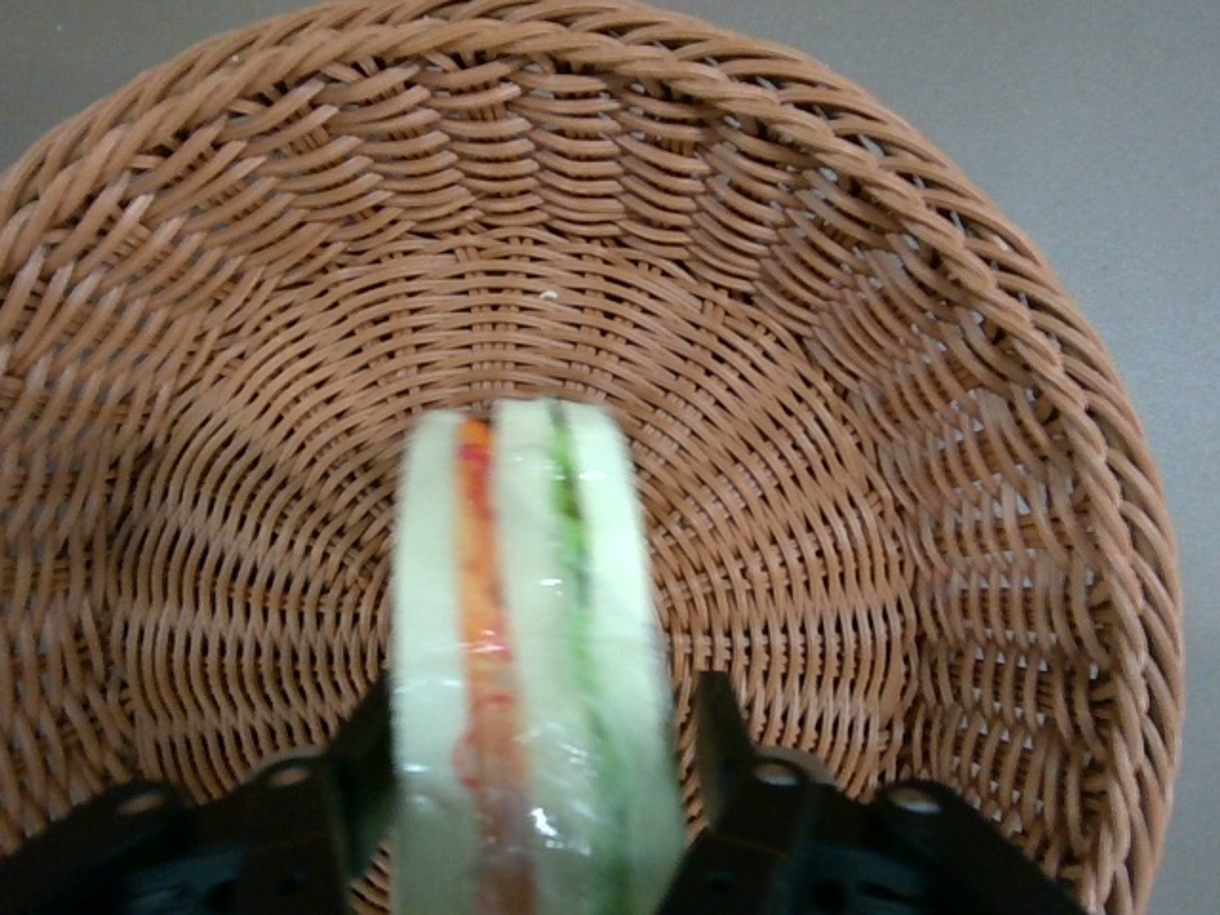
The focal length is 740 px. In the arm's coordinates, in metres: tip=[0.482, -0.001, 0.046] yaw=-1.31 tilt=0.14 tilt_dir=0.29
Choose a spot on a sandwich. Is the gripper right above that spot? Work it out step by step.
Sandwich: at (534, 670)
Going straight down, the gripper lands at: (560, 704)
Offset right in the image ≈ -0.001 m
Offset up in the image ≈ 0.019 m
Image right, in the arm's axes = (cos(yaw), sin(yaw)) = (cos(-1.31), sin(-1.31)) = (0.258, -0.966)
Image up, in the arm's axes = (-sin(yaw), cos(yaw)) = (0.966, 0.258)
Move = offset right × image right + offset up × image up = -0.001 × (0.258, -0.966) + 0.019 × (0.966, 0.258) = (0.018, 0.006) m
Target = tip + move = (0.482, -0.001) + (0.018, 0.006) = (0.500, 0.005) m
Length of the move = √(0.018² + 0.006²) = 0.019 m
Lined up (within 0.02 m)? 0.019 < 0.02, so yes
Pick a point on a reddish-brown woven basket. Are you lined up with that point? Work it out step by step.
Reddish-brown woven basket: at (898, 477)
Going straight down, the gripper lands at: (560, 704)
Offset right in the image ≈ 0.084 m
Offset up in the image ≈ 0.048 m
Image right, in the arm's axes = (cos(yaw), sin(yaw)) = (cos(-1.31), sin(-1.31)) = (0.258, -0.966)
Image up, in the arm's axes = (-sin(yaw), cos(yaw)) = (0.966, 0.258)
Move = offset right × image right + offset up × image up = 0.084 × (0.258, -0.966) + 0.048 × (0.966, 0.258) = (0.068, -0.069) m
Target = tip + move = (0.482, -0.001) + (0.068, -0.069) = (0.550, -0.070) m
Length of the move = √(0.068² + (-0.069)²) = 0.097 m
Lined up (within 0.02 m)? 0.097 ≥ 0.02, so no
